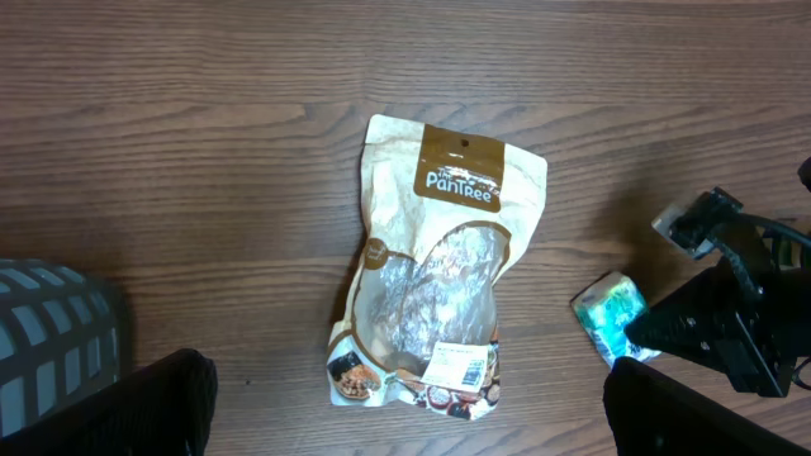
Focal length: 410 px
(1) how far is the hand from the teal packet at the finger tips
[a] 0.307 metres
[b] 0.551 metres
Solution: a
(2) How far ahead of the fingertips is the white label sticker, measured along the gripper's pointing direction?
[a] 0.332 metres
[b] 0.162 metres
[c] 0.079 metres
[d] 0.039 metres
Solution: b
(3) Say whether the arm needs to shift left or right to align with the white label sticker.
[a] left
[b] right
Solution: b
